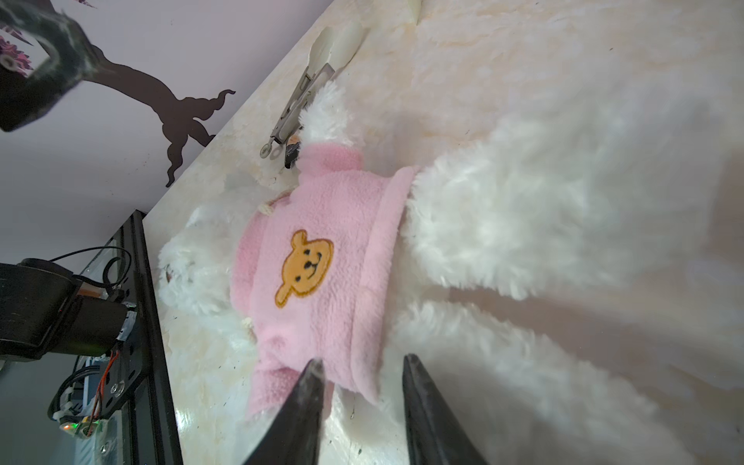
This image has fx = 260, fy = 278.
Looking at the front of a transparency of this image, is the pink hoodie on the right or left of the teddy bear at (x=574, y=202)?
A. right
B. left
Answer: B. left
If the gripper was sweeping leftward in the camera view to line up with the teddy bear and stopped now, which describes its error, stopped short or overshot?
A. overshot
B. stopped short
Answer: A. overshot
